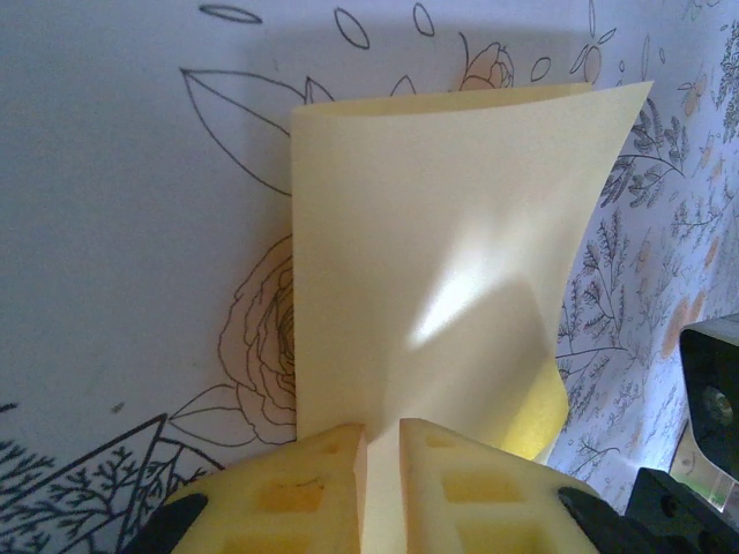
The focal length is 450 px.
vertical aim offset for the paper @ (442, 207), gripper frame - Up: 1.8 inches
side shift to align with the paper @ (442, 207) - Right: 0.4 inches
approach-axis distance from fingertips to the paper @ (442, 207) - 0.5 inches
